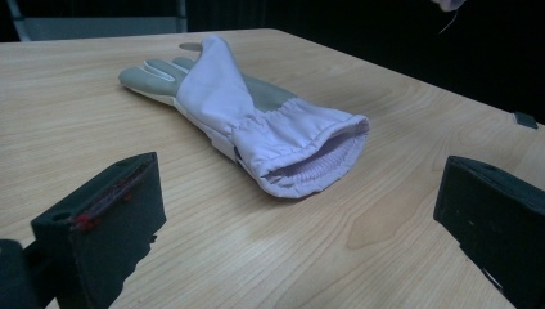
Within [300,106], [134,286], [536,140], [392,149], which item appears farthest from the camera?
[536,140]

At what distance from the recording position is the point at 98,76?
0.313m

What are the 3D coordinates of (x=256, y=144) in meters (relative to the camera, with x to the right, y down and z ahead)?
(-0.011, -0.006, 0.181)

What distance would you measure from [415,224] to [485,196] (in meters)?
0.124

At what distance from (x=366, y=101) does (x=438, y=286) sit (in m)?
0.246

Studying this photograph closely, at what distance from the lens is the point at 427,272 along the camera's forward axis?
0.155 meters

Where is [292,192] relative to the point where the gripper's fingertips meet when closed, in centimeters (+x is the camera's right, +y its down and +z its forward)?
(0.3, 1.7, 6.8)

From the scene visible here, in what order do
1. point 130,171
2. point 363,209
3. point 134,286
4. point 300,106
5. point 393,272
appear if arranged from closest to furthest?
point 130,171, point 134,286, point 393,272, point 363,209, point 300,106

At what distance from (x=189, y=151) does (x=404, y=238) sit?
0.537 feet

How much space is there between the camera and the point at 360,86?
39.0cm

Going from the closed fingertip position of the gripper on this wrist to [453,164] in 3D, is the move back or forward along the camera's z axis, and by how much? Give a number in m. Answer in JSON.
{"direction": "back", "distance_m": 0.030}

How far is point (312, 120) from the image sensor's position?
20.4 centimetres

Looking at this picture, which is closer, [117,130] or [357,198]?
[357,198]

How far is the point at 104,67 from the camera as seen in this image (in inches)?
13.21

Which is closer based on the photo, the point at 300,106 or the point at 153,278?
the point at 153,278

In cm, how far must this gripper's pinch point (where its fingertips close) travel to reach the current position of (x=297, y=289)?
6.3

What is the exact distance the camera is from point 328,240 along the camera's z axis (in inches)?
6.47

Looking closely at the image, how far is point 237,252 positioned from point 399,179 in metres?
0.145

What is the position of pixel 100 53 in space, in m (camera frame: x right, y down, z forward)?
(-0.233, -0.137, 0.375)

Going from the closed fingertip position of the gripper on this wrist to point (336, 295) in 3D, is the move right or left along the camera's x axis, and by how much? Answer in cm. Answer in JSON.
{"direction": "right", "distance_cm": 2.2}

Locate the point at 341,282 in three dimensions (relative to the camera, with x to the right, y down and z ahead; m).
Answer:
(0.035, 0.066, 0.143)

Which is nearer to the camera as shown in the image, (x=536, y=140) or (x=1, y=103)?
(x=1, y=103)

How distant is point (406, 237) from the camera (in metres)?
0.174

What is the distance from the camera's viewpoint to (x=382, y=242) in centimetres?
16.8

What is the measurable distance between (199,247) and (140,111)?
0.546ft

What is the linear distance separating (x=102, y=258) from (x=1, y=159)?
0.626 feet

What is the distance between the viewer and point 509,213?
0.066 m
